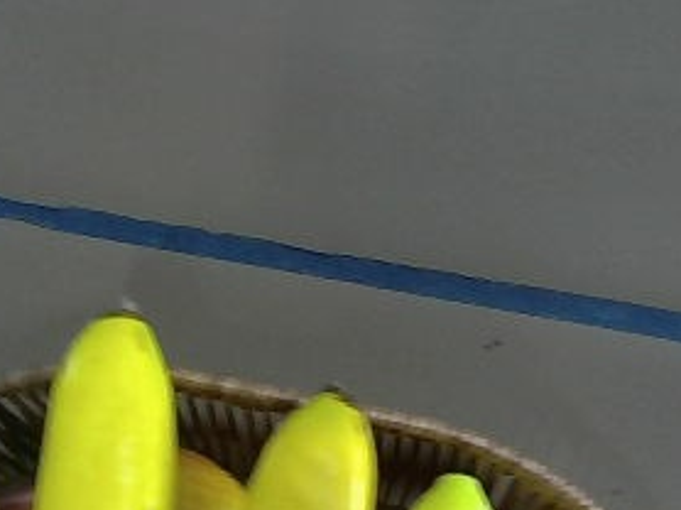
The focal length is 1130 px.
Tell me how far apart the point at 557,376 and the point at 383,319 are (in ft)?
0.211

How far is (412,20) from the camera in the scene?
16.54 inches

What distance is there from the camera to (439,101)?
415mm

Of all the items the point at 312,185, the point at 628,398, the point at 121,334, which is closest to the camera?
the point at 121,334

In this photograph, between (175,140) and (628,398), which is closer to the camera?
(628,398)

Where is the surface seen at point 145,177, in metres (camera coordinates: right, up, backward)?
(-0.073, 0.029, -0.426)

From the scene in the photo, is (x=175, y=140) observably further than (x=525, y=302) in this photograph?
Yes

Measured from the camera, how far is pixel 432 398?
0.401 meters

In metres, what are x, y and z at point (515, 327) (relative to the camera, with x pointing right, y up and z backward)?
(0.062, -0.026, -0.400)

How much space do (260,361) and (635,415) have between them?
0.133 meters

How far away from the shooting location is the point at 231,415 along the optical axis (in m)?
0.376

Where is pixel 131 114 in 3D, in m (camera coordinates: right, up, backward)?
(-0.080, 0.053, -0.431)

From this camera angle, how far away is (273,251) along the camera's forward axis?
416 millimetres

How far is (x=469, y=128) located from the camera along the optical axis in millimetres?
412

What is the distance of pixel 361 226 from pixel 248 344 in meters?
0.059

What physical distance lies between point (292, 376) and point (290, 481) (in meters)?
0.098

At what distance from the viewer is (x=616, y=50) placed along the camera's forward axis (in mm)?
408

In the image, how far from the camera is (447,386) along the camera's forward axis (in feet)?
1.315

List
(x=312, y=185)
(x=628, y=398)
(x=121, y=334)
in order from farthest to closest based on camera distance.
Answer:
(x=312, y=185) → (x=628, y=398) → (x=121, y=334)

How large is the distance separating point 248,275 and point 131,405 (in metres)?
0.095

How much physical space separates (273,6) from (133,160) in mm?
78

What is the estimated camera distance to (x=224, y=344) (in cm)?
41.4

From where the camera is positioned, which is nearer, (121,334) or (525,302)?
(121,334)
